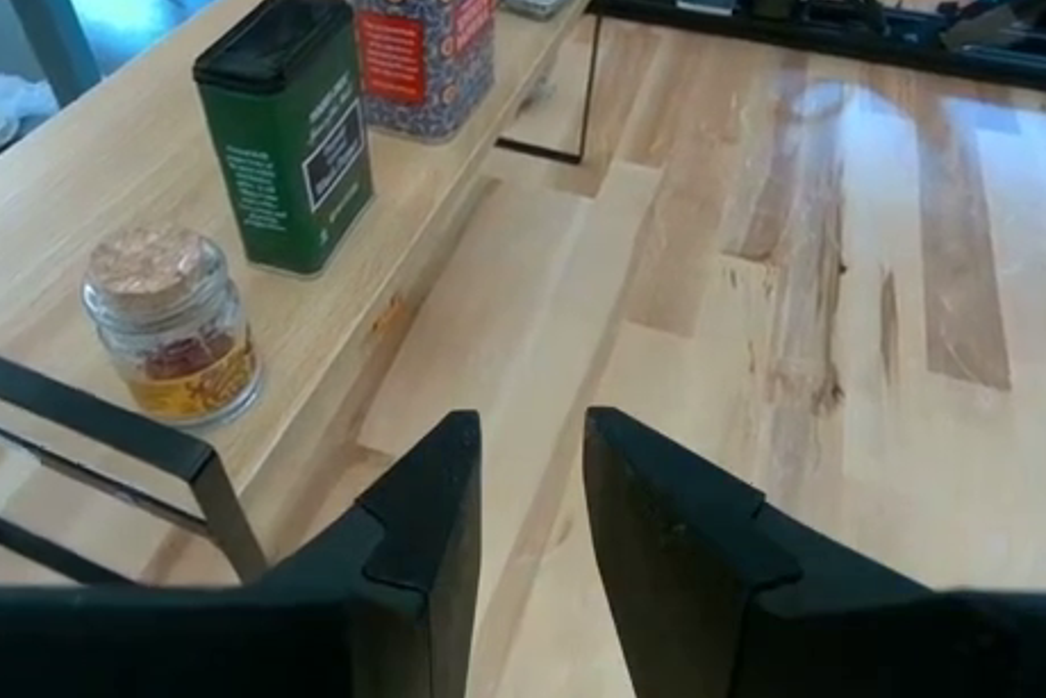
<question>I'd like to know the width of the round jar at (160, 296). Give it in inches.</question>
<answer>approximately 1.5 in</answer>
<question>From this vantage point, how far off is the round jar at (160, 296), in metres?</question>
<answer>approximately 0.189 m</answer>
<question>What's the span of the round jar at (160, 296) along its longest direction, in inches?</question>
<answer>approximately 2.4 in</answer>
